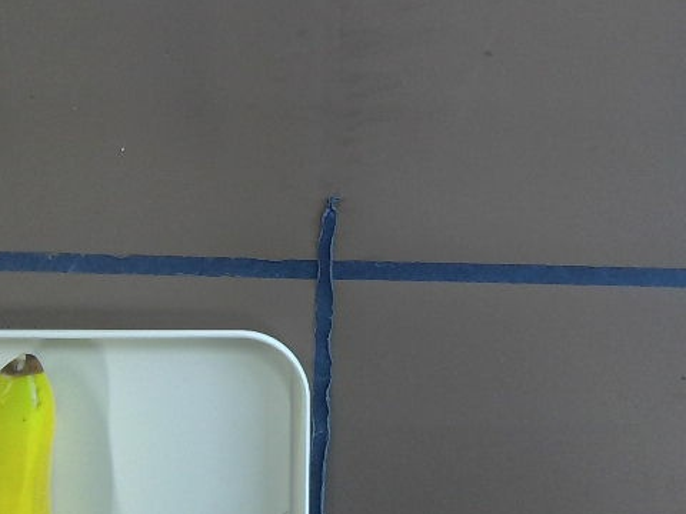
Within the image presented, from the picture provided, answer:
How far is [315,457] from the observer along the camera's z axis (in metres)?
0.35

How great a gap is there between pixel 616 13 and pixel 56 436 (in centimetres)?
35.4

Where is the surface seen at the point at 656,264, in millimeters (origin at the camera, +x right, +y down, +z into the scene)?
(163, 4, 337)

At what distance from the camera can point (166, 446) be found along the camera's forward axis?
349mm

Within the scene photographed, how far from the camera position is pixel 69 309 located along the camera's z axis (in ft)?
1.12

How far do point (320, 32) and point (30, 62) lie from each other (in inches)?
5.52

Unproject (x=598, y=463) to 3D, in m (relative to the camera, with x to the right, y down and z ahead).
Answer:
(0.136, 0.110, 0.352)

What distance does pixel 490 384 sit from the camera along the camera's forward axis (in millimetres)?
346

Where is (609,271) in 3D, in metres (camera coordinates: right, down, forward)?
(0.138, 0.008, 0.338)

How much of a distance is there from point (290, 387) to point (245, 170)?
0.368 feet

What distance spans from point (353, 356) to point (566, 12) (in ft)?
0.67

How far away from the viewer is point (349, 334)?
0.34 meters

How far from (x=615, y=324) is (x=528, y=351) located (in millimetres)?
48

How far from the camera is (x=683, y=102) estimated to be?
1.067ft

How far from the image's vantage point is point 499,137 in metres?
0.33

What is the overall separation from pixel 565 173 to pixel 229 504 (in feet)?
0.80

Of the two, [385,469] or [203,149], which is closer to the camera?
[203,149]

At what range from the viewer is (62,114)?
32.8cm

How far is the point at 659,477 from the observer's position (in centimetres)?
35.3

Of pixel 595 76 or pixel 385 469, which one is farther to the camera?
pixel 385 469

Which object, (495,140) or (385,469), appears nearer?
(495,140)
